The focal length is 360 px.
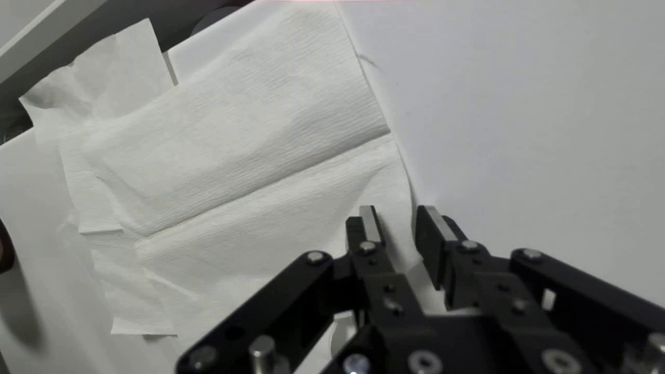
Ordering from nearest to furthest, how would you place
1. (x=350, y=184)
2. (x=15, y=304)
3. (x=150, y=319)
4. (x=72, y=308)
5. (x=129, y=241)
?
1. (x=350, y=184)
2. (x=129, y=241)
3. (x=150, y=319)
4. (x=72, y=308)
5. (x=15, y=304)

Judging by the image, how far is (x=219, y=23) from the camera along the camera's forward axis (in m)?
0.18

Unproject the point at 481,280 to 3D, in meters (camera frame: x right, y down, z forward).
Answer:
(0.043, 0.026, 0.099)

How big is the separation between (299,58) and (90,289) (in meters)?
0.29

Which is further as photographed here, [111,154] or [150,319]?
[150,319]

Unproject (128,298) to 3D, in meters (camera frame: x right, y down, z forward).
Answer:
(-0.162, 0.091, 0.288)

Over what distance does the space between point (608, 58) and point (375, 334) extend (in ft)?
0.41

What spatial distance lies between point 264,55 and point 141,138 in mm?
105

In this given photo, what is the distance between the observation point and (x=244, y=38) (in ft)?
0.58

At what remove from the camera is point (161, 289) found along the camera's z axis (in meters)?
0.26

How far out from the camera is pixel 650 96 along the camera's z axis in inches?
4.78

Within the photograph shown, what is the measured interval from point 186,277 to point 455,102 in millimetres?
207

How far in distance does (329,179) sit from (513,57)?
0.10 meters

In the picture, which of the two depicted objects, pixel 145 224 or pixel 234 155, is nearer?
pixel 234 155

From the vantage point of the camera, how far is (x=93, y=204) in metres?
0.27

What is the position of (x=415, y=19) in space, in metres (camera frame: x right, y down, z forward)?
(0.036, -0.068, 0.144)

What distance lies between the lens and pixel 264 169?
196 millimetres

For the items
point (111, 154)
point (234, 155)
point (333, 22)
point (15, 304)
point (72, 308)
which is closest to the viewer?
point (333, 22)

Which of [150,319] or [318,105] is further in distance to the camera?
[150,319]

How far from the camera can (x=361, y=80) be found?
0.526ft

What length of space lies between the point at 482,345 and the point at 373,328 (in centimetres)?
2.4

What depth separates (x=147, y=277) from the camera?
0.27 m

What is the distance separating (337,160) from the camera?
177 mm
